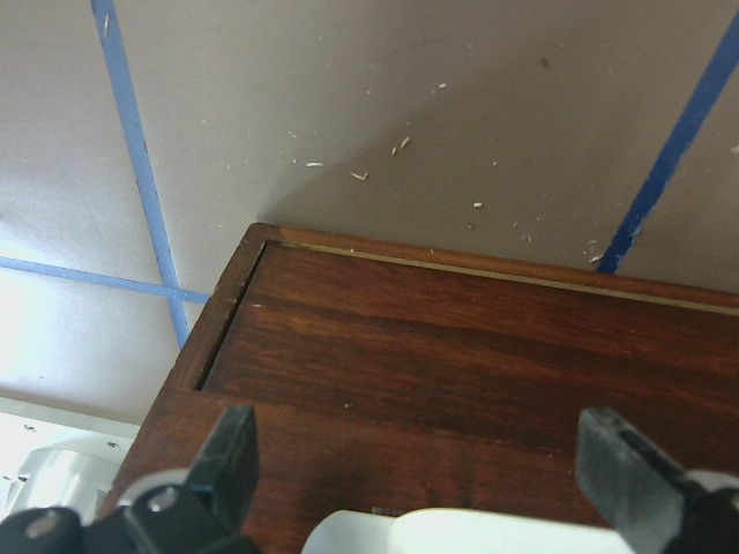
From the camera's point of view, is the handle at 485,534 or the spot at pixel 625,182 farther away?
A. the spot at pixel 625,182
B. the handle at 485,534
A.
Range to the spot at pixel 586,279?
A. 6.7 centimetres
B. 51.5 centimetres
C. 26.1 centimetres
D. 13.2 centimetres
C.
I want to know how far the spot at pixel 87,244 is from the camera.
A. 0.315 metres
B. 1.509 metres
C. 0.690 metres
A.
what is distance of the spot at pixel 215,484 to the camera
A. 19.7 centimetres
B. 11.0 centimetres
B.
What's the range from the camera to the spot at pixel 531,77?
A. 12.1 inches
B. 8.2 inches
B.
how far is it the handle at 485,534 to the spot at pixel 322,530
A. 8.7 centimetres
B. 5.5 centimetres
B.
